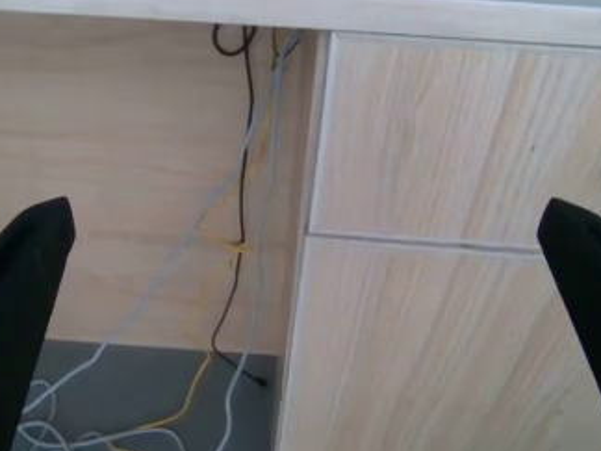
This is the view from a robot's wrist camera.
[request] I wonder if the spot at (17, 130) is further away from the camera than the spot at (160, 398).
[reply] no
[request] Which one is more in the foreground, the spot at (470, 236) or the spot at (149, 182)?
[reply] the spot at (470, 236)
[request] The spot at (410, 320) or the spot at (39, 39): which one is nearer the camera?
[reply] the spot at (410, 320)
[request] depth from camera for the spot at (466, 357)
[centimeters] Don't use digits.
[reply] thirty-eight centimetres
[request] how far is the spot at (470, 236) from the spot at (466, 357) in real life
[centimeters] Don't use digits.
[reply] eleven centimetres
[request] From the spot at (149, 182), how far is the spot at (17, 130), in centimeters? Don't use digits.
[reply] twenty-two centimetres
